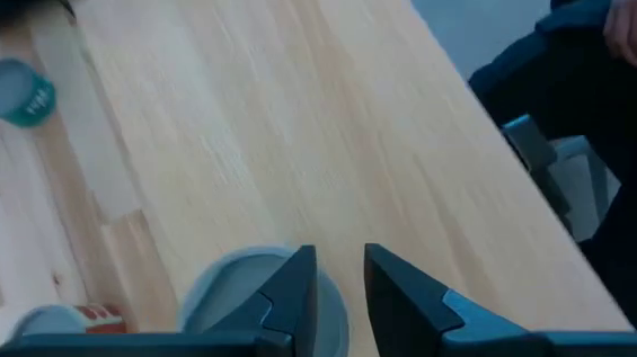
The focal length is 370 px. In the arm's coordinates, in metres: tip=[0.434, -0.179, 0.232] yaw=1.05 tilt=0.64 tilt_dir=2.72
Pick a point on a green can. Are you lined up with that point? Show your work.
Green can: pixel (15, 94)
Where the gripper would land if it went straight down: (337, 279)
Error right in the image ~ -0.321 m
Error up in the image ~ 0.193 m
Image right, in the arm's axes = (cos(yaw), sin(yaw)) = (cos(1.05), sin(1.05)) = (0.498, 0.867)
Image up, in the arm's axes = (-sin(yaw), cos(yaw)) = (-0.867, 0.498)
Move = error right * image right + error up * image up = -0.321 * (0.498, 0.867) + 0.193 * (-0.867, 0.498) = (-0.327, -0.182) m
Target = tip + move = (0.434, -0.179) + (-0.327, -0.182) = (0.107, -0.361) m
Distance to move = sqrt((-0.327)**2 + (-0.182)**2) = 0.374 m
Lined up (within 0.02 m)? 0.374 >= 0.02, so no
